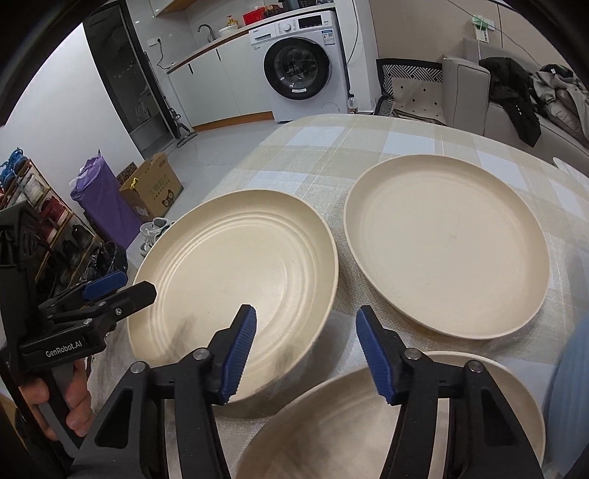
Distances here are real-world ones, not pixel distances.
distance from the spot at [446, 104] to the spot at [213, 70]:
210.2 cm
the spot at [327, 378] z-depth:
13.5 cm
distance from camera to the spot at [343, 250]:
18.8 cm
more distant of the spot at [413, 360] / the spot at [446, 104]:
the spot at [446, 104]
